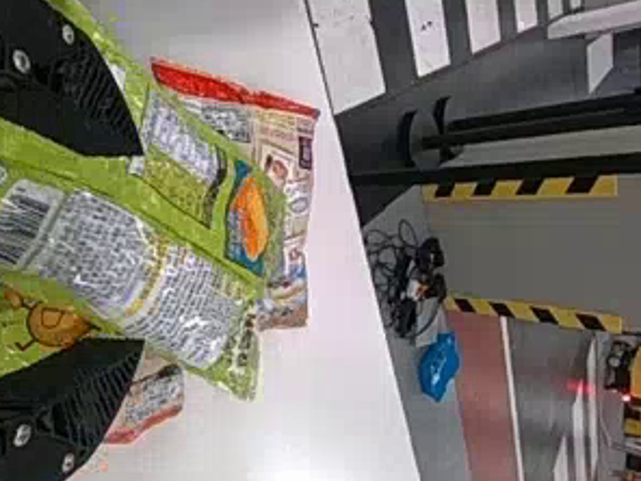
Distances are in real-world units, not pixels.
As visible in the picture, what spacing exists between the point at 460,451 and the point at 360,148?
78.83 inches

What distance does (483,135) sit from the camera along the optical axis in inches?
80.60

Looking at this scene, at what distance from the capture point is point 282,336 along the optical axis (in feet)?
1.592

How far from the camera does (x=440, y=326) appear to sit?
246.2 cm

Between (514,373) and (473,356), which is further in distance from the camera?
(514,373)

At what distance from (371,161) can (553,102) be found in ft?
10.247

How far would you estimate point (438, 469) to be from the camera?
2.587 metres

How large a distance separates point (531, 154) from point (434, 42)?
0.784 metres

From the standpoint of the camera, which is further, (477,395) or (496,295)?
(477,395)

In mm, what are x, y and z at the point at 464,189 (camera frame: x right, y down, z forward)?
(654, -233, 2186)

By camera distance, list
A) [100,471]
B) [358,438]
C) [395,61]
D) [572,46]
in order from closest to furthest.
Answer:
[100,471] → [358,438] → [395,61] → [572,46]

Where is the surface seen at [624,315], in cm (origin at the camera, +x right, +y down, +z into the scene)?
(125.1, 30.9, 198.6)

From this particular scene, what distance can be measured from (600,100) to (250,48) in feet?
7.084

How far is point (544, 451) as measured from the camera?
4.543 metres

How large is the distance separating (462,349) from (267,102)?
261.2 cm

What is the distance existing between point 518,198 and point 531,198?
0.052 meters

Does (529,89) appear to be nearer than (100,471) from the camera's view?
No

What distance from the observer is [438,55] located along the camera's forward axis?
7.892 ft

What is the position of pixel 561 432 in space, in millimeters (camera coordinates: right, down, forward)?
(2607, 2080, 5174)

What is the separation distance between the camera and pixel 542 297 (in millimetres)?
2159

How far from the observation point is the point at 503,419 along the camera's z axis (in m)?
3.468

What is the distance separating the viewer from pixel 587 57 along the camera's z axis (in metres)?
5.531

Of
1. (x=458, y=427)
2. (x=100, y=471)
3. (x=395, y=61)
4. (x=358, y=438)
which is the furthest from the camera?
(x=458, y=427)
